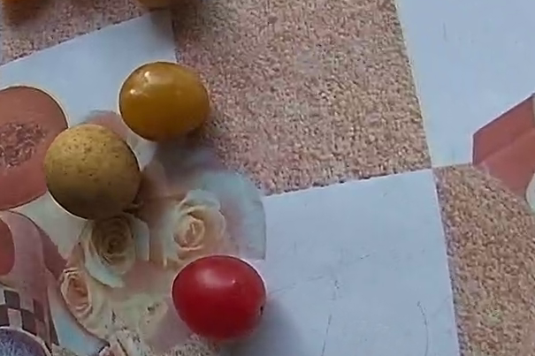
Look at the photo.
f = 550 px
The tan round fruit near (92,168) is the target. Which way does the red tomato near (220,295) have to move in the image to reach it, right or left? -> left
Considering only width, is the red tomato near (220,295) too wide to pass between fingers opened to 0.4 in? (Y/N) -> Y
